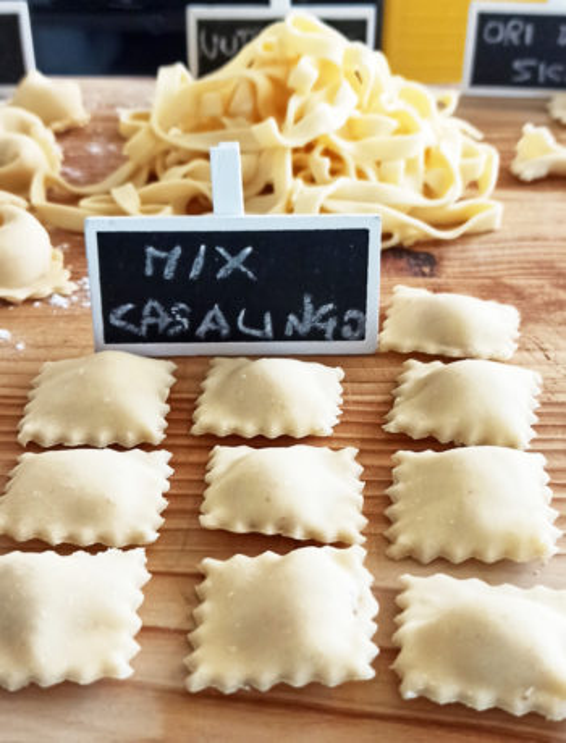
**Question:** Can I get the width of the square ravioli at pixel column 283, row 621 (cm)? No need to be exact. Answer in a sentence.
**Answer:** To fit around the square ravioli at pixel column 283, row 621, the fingers should spread 5 centimetres.

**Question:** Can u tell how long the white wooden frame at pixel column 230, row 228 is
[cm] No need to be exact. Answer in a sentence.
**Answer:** A ruler laid along the white wooden frame at pixel column 230, row 228 would read about 8 centimetres.

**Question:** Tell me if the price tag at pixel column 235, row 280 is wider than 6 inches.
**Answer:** no

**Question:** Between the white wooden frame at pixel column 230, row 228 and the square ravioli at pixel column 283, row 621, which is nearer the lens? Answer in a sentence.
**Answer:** Of the square ravioli at pixel column 283, row 621 and the white wooden frame at pixel column 230, row 228, the one in front from the camera's view is the square ravioli.

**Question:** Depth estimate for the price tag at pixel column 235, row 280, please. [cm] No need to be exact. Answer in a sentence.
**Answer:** From the viewpoint of this photo, the price tag at pixel column 235, row 280 is 49 centimetres away.

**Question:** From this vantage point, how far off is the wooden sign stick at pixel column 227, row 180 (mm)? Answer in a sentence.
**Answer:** The wooden sign stick at pixel column 227, row 180 is at a depth of 484 millimetres.

